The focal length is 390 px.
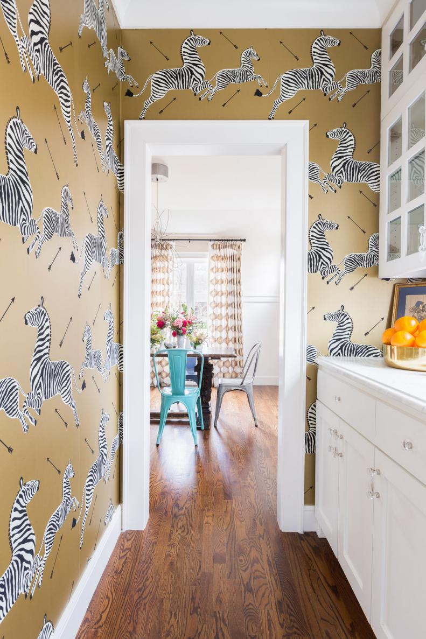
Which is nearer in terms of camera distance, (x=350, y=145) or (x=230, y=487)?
(x=350, y=145)

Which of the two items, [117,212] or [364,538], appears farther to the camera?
[117,212]

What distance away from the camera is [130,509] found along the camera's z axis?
2.12 meters

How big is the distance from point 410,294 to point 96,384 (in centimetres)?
161

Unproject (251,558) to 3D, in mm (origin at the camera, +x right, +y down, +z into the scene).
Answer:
(185, 1154, 1896)

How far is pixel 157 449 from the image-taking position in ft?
11.2

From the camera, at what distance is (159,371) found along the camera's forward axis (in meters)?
6.26

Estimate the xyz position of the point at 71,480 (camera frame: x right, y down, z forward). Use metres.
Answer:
(-0.51, 0.58, 1.40)

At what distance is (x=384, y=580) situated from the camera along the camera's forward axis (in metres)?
1.21

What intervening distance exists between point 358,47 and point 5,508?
2.57m

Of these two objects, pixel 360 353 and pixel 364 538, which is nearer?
pixel 364 538

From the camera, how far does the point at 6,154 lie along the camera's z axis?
938mm

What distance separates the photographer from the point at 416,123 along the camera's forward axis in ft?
5.49

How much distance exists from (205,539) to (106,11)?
104 inches

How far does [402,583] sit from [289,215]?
1647 millimetres

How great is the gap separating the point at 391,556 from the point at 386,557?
46mm

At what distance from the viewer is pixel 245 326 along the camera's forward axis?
6.32 m

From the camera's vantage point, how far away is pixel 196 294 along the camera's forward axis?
647cm

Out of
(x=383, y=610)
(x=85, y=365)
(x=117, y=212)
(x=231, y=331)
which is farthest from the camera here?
(x=231, y=331)

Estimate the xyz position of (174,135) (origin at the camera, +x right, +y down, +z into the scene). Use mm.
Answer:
(-208, -989, 2109)

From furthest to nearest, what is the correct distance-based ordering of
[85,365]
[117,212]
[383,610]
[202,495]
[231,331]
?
1. [231,331]
2. [202,495]
3. [117,212]
4. [85,365]
5. [383,610]

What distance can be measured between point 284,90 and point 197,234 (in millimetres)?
4252

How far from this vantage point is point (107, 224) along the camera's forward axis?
1.92m
